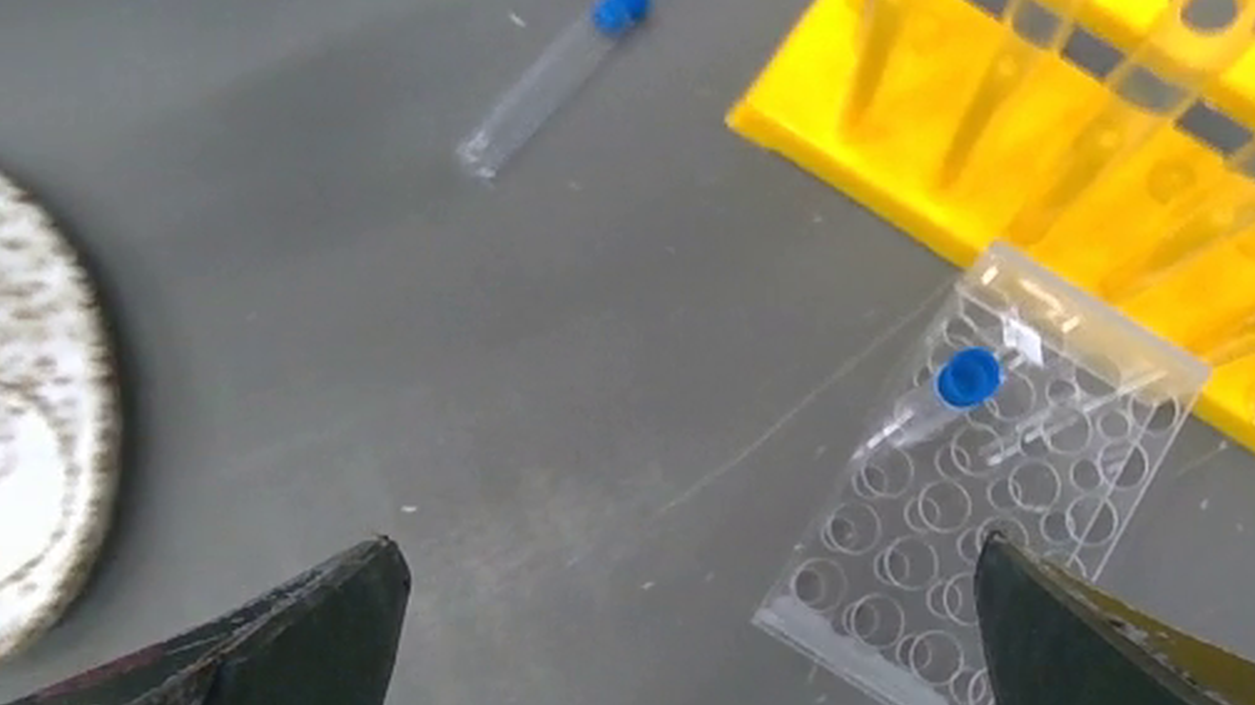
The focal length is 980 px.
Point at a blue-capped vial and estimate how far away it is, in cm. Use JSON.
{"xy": [578, 51], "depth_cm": 33.0}
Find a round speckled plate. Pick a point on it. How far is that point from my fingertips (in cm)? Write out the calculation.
Where the fingertips would meet: at (689, 566), depth ≈ 14.9 cm
Round speckled plate: at (13, 357), depth ≈ 30.3 cm
Ahead = object depth − fingertip depth = 30.3 − 14.9 = 15.4 cm
Right of the fingertips ≈ -21.7 cm
Down from the fingertips ≈ -4.4 cm
Distance = √(ahead² + right² + down²) = √(15.4² + (-21.7)² + (-4.4)²) = 27.0 cm
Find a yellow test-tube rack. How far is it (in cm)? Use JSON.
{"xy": [872, 128], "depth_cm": 31.0}
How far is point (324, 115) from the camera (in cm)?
32.4
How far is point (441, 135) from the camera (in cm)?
32.4
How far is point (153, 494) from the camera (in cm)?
30.4
